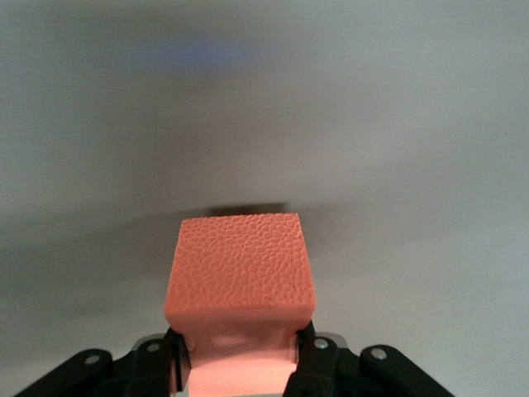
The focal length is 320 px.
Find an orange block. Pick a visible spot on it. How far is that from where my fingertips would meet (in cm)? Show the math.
Where the fingertips would meet: pixel (245, 316), depth ~ 16.4 cm
Orange block: pixel (241, 295), depth ~ 12.1 cm
Forward = object depth - fingertip depth = 12.1 - 16.4 = -4.3 cm
Right of the fingertips ~ 0.1 cm
Down from the fingertips ~ -2.4 cm
Total distance = sqrt(forward**2 + right**2 + down**2) = sqrt((-4.3)**2 + 0.1**2 + (-2.4)**2) = 4.9 cm
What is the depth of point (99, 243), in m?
0.190
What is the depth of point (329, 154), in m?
0.172
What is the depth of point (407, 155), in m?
0.177
